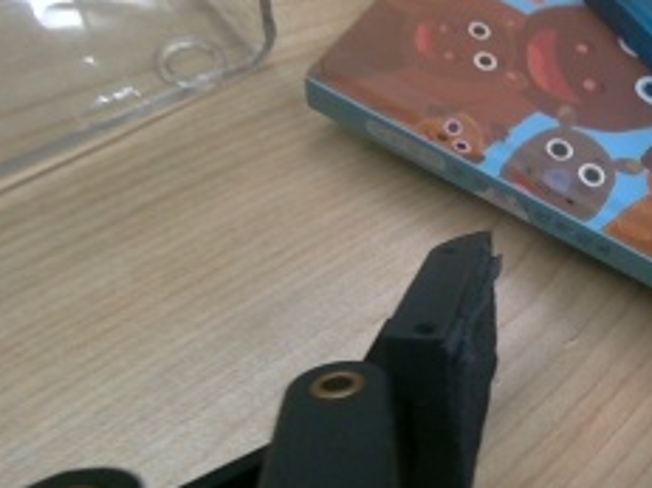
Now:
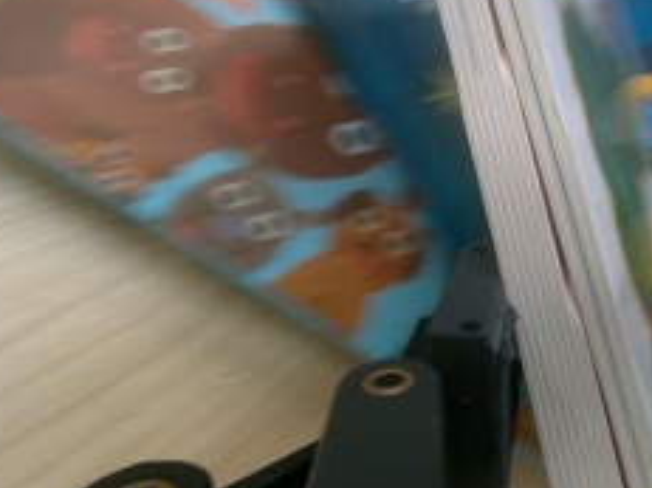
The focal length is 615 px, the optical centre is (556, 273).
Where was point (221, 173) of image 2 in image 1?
[544, 132]
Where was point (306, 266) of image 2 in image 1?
[637, 210]
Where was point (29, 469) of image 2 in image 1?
hidden
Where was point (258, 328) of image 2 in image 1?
[590, 297]
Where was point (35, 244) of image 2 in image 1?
[394, 231]
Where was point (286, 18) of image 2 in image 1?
out of view
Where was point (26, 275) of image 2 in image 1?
[391, 258]
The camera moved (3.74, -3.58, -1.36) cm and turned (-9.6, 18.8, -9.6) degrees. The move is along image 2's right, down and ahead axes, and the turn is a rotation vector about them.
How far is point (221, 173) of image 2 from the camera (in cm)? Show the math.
In image 1: (544, 132)
Lens distortion: small
Without the rotation = (544, 132) rotated by (9.6, -18.8, 9.6) degrees = (364, -13)
Parallax in y = -13 - 173 = -186 px
Pixels from centre = -13 - 273 = -286 px
Depth = (focal length * move down - pixels from centre * move ahead) / parallax = (615 * (-3.58) - (-286) * (-1.36)) / (-186) = (-2201.7 - 388.96) / (-186) = -2590.66 / (-186) = 13.9 cm
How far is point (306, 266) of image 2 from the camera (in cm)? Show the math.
In image 1: (637, 210)
Lens distortion: small
Without the rotation = (637, 210) rotated by (9.6, -18.8, 9.6) degrees = (452, 99)
Parallax in y = 99 - 266 = -167 px
Pixels from centre = 99 - 273 = -174 px
Depth = (focal length * move down - pixels from centre * move ahead) / parallax = (615 * (-3.58) - (-174) * (-1.36)) / (-167) = (-2201.7 - 236.64) / (-167) = -2438.34 / (-167) = 14.6 cm
